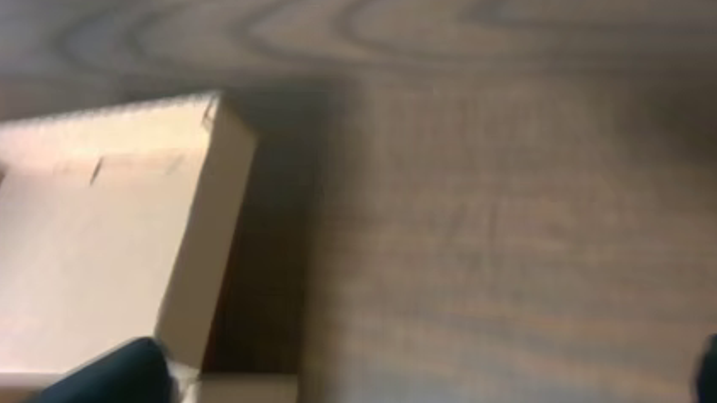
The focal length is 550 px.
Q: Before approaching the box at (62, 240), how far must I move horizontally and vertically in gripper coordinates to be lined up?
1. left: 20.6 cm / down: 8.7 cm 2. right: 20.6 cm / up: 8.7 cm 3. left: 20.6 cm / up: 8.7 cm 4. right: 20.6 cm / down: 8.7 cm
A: 1
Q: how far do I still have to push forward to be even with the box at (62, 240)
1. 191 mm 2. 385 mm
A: 1
